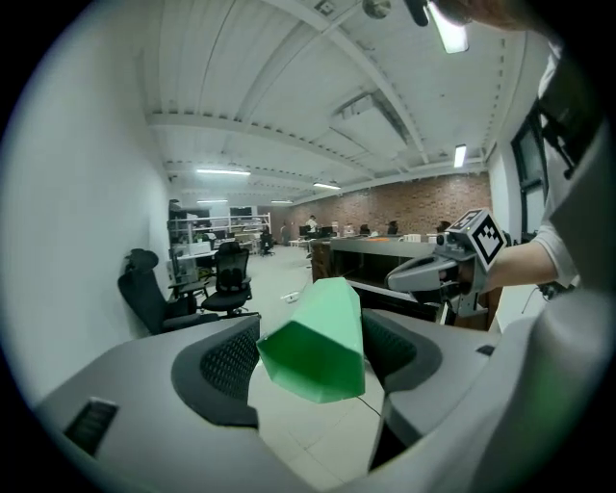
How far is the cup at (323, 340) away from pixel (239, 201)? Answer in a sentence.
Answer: I'd say 5.39 meters.
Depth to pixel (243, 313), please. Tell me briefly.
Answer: Roughly 1.79 meters.
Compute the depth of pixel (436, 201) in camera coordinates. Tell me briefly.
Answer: Around 3.11 meters.
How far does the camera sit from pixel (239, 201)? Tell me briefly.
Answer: About 4.61 meters from the camera.
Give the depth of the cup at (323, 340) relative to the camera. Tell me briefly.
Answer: Roughly 0.06 meters from the viewpoint.
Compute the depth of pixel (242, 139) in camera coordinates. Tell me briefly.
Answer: Estimated at 2.12 meters.
